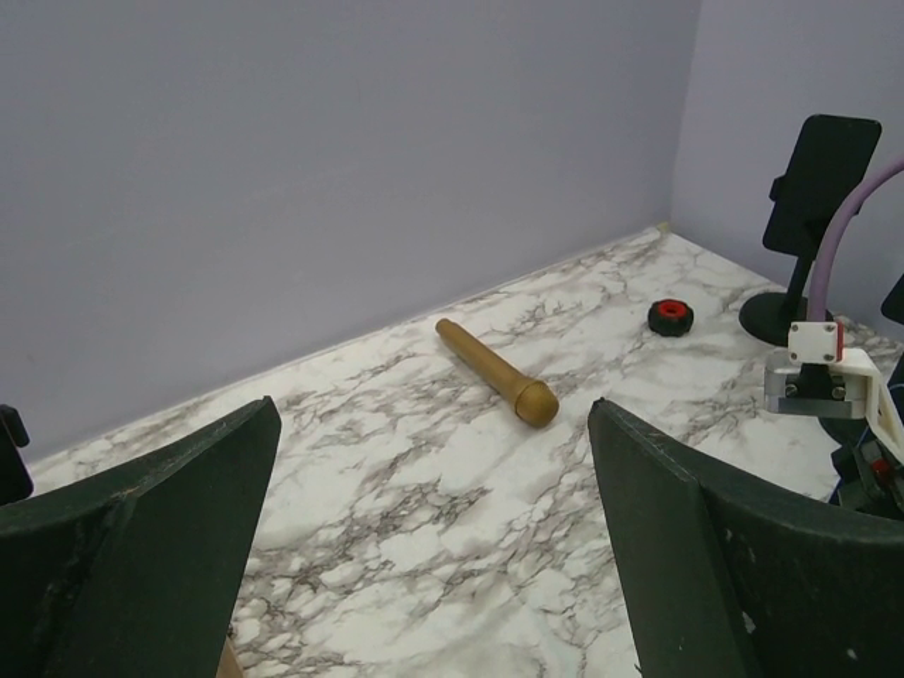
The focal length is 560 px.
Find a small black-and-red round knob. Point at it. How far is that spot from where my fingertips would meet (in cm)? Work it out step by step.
Where the fingertips would meet: at (432, 415), depth ≈ 14.9 cm
Small black-and-red round knob: at (671, 315), depth ≈ 73.1 cm
Ahead = object depth − fingertip depth = 73.1 − 14.9 = 58.2 cm
Right of the fingertips ≈ 29.2 cm
Down from the fingertips ≈ -5.9 cm
Total distance = √(ahead² + right² + down²) = √(58.2² + 29.2² + (-5.9)²) = 65.4 cm
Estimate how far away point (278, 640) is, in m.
0.467
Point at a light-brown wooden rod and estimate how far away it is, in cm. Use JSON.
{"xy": [495, 372], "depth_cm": 67.1}
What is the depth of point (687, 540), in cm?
8.8
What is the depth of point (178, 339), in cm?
68.8
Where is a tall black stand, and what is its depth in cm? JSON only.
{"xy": [817, 184], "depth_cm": 58.3}
